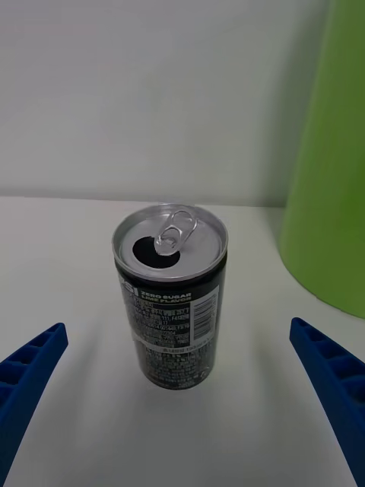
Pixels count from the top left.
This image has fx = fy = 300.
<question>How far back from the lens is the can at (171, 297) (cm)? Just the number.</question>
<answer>12.2</answer>
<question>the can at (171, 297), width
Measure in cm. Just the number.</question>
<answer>4.7</answer>
